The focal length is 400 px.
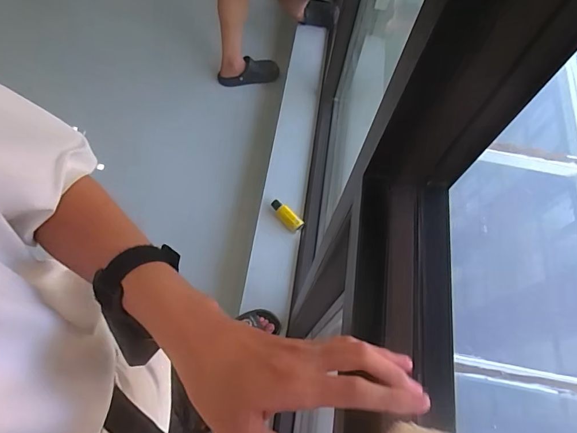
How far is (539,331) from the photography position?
2.15 m

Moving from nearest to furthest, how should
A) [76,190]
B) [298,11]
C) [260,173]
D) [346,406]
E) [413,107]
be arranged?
[346,406], [413,107], [76,190], [298,11], [260,173]

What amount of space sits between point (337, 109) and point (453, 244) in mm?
1453

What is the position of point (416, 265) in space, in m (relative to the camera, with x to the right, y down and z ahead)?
(0.137, 0.052, 0.429)

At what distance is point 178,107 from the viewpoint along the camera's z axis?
240.7 cm

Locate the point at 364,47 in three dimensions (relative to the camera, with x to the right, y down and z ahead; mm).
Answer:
(311, -691, 1639)

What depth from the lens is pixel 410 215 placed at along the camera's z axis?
16.23 inches

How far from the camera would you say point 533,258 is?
236.5cm

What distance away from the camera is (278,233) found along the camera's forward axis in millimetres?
1429

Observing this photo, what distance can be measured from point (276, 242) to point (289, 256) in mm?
69

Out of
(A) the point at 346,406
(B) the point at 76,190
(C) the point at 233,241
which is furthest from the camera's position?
(C) the point at 233,241

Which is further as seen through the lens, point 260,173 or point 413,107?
point 260,173

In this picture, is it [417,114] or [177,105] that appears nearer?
[417,114]

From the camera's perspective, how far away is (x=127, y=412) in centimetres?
39.5

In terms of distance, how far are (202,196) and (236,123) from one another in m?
0.57

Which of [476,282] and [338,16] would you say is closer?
[338,16]

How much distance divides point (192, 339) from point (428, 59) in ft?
0.84

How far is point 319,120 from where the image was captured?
1.76m

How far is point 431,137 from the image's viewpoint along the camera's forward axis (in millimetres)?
345

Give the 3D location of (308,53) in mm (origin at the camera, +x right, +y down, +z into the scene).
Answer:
(83, -693, 1701)

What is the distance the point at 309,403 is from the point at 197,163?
7.954ft

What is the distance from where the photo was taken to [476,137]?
1.091 feet

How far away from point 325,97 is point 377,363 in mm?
1598
